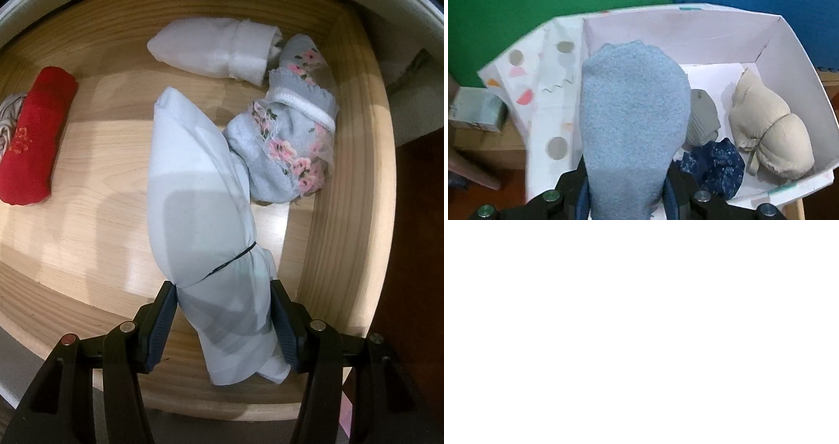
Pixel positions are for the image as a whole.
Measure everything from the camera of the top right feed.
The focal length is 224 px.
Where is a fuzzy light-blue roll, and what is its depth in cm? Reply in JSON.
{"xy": [633, 119], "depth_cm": 8.8}
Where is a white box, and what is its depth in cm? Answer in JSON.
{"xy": [796, 56], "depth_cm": 24.3}
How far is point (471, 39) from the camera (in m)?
0.450
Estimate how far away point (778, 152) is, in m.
0.204
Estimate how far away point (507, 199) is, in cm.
63.6
